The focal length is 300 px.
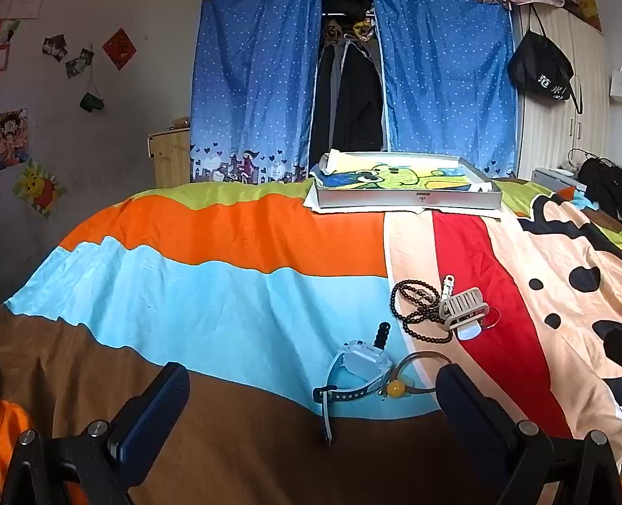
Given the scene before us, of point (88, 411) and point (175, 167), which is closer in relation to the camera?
point (88, 411)

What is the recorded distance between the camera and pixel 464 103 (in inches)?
43.56

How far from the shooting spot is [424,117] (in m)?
1.200

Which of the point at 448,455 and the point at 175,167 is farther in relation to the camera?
the point at 175,167

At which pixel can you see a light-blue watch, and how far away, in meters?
(359, 370), 0.271 meters

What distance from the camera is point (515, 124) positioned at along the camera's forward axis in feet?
3.520

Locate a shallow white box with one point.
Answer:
(406, 183)

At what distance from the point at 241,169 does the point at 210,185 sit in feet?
2.468

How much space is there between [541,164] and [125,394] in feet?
5.818

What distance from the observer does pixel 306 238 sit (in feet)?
1.525

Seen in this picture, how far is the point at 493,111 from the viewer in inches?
41.66

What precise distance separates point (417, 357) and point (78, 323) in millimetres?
422

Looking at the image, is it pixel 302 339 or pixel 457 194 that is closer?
pixel 302 339

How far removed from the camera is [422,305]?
0.353m

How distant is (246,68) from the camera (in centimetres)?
120.5

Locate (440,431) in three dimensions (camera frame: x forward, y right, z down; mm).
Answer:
(204, 114, 153)

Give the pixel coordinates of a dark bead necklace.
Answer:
[416, 308]

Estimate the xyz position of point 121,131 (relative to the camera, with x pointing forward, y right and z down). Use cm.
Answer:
(200.1, -161.6, -109.0)

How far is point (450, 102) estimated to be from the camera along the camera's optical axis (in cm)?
112.9

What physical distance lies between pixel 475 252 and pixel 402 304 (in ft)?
0.533

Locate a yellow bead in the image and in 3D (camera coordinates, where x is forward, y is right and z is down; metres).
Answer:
(396, 389), at (0.248, 0.081, 0.128)
